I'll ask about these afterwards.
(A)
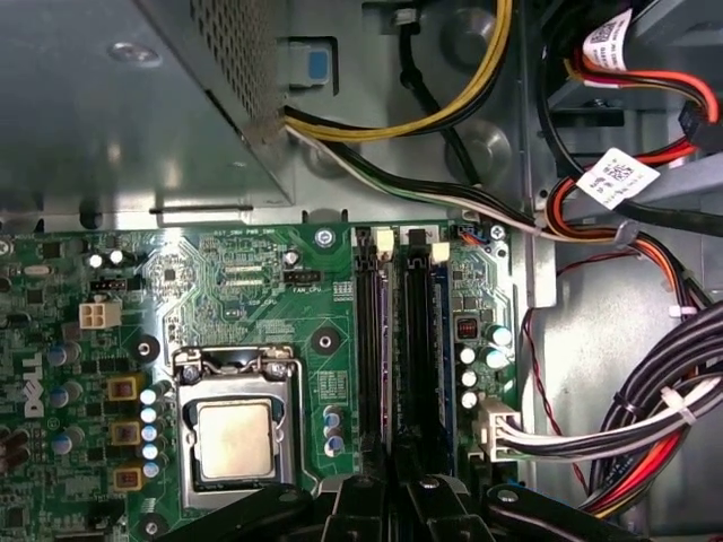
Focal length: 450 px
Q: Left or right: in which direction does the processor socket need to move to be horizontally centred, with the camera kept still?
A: right
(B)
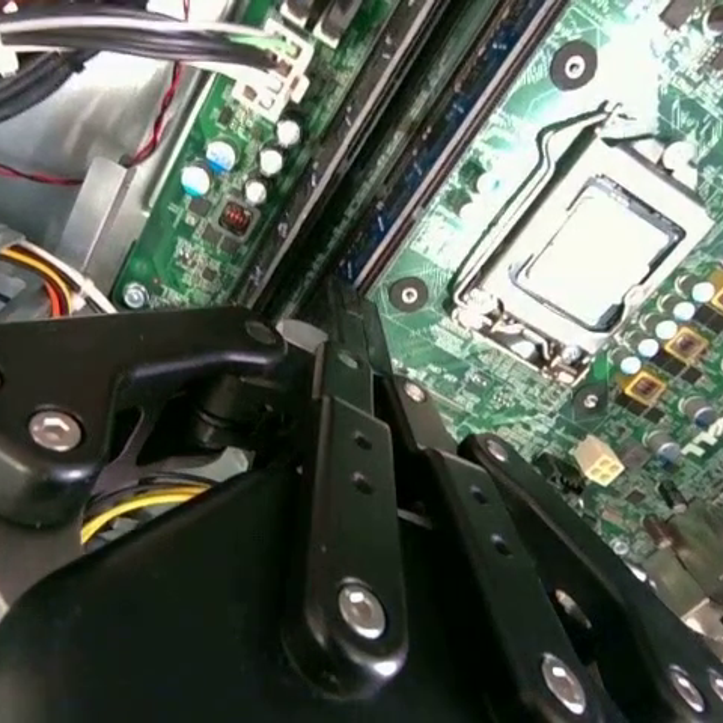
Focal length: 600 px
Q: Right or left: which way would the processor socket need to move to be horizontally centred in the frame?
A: left
